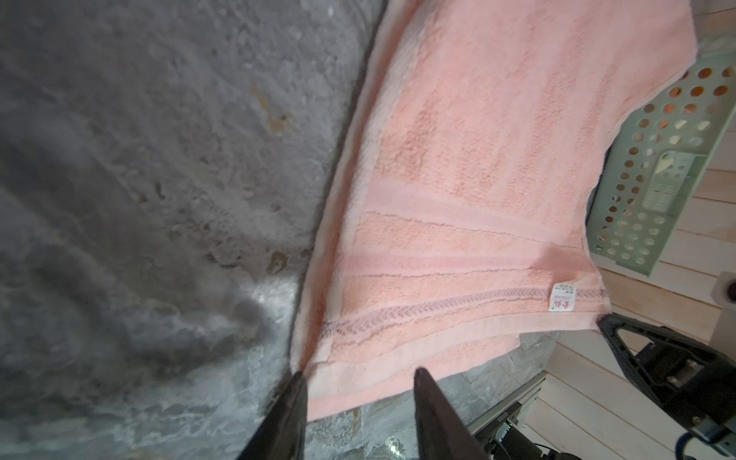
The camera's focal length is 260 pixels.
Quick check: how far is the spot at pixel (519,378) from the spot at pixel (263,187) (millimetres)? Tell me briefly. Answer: Around 550 millimetres.
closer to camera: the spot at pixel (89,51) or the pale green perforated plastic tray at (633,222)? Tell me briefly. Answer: It looks like the spot at pixel (89,51) is nearer.
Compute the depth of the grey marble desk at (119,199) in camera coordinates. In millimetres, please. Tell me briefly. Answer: Around 64 millimetres.
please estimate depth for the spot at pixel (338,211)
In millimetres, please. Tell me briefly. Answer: Its depth is about 99 millimetres.
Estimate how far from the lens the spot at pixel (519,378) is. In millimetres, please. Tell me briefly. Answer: Estimated at 459 millimetres.
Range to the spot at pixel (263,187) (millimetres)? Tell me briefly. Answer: Depth: 84 millimetres.
